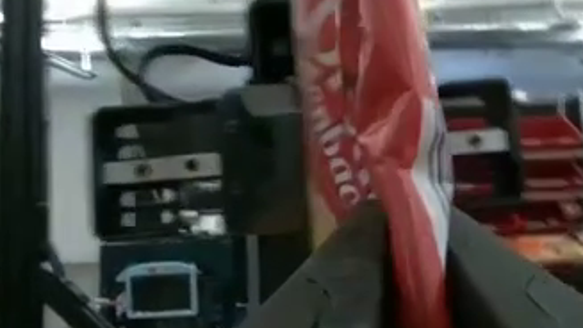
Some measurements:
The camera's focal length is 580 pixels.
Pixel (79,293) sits 59 cm from the camera.
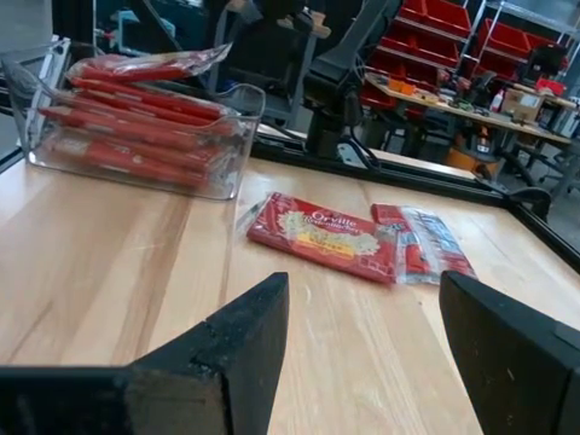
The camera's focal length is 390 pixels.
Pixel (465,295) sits 9 cm from the camera.
